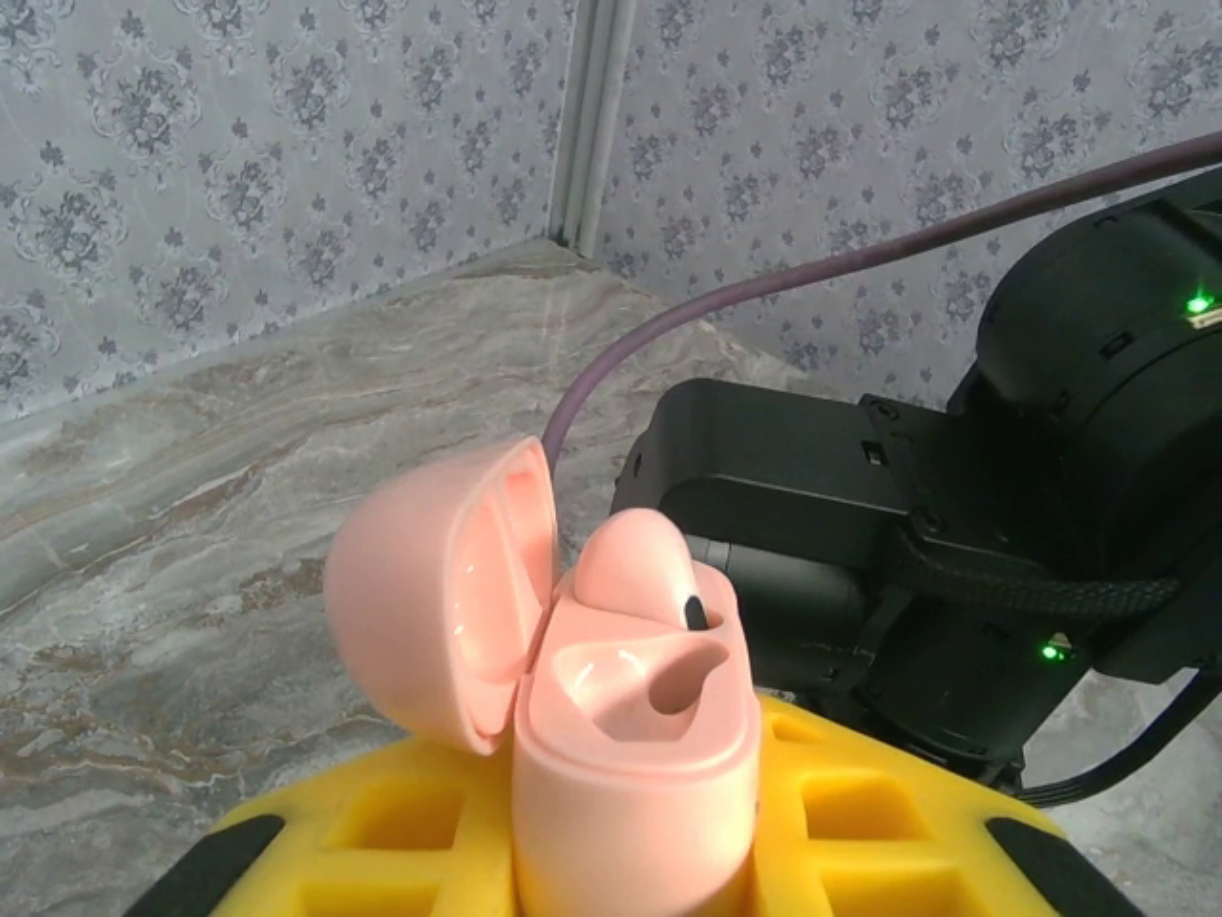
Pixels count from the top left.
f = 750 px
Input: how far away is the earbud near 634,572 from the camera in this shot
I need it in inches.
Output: roughly 3 in
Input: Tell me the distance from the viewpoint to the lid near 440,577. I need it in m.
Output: roughly 0.06 m
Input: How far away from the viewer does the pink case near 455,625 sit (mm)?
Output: roughly 60 mm
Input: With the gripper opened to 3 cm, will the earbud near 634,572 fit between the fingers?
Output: yes
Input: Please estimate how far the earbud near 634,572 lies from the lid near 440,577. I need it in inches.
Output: roughly 1 in
